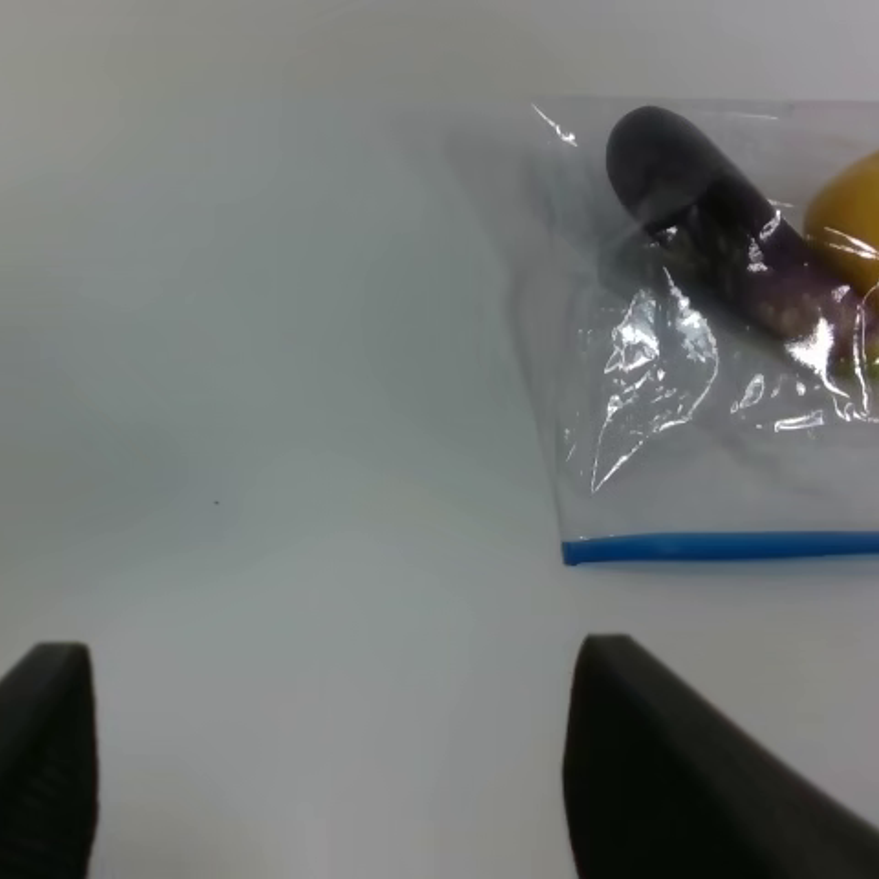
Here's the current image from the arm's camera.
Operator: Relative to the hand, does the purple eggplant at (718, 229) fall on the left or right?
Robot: right
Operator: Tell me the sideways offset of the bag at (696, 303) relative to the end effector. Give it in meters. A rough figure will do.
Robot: 0.16 m right
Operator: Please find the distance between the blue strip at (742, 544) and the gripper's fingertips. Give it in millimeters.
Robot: 307 mm
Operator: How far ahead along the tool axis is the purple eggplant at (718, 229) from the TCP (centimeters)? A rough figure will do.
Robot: 34 cm
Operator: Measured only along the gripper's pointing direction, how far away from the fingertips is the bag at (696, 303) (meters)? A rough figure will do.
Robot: 0.35 m
